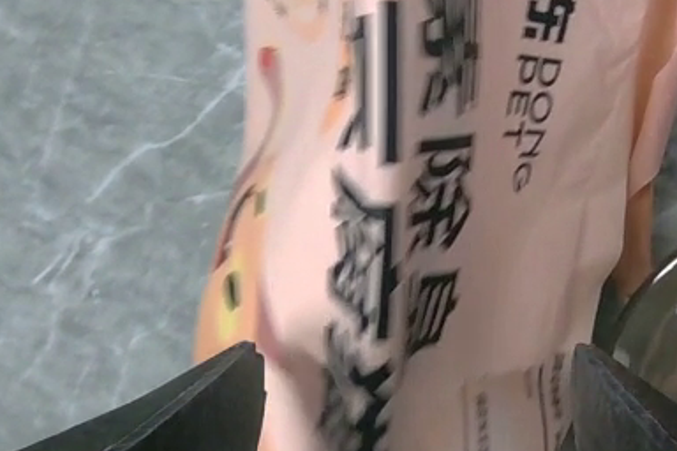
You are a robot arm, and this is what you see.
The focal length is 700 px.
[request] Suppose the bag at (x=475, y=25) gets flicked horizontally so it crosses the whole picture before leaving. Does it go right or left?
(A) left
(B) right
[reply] (A)
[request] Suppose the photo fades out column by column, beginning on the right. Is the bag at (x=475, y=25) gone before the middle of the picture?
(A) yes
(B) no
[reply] (A)
